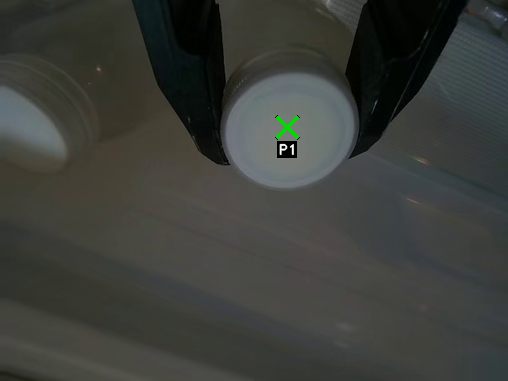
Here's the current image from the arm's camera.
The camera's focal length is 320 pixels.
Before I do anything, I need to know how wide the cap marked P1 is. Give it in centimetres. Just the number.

3.3

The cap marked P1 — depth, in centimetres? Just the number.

7.7

